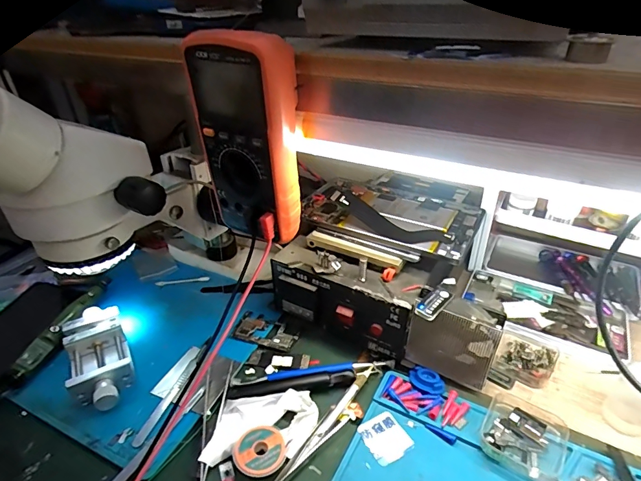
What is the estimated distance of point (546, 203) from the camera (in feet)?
1.594

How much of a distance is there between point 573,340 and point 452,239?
183mm

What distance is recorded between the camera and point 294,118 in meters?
0.328

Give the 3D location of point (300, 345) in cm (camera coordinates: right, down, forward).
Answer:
(-2.3, 12.0, 45.1)

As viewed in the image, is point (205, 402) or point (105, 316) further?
point (105, 316)

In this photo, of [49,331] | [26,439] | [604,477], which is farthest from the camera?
[49,331]

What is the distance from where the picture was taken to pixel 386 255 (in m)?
0.410

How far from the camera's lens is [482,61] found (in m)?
0.260

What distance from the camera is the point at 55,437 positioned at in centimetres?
36.1

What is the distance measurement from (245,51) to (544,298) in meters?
0.454

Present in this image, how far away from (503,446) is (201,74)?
39.6 cm

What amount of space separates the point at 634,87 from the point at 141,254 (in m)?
0.598

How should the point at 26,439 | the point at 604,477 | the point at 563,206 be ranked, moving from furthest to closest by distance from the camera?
the point at 563,206
the point at 26,439
the point at 604,477

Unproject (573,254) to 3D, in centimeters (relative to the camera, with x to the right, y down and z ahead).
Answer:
(35.8, 2.0, 56.0)

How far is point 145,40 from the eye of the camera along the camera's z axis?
0.477 m

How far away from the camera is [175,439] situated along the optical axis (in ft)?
1.165

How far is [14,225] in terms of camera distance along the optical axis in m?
0.340

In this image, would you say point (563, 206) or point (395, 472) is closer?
point (395, 472)

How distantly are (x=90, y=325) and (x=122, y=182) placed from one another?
18.0 cm

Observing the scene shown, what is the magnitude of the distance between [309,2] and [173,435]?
0.381m

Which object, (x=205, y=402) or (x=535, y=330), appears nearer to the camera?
(x=205, y=402)

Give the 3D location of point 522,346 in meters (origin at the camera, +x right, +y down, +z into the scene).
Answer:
(0.214, 0.112, 0.418)

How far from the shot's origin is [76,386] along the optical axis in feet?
1.221
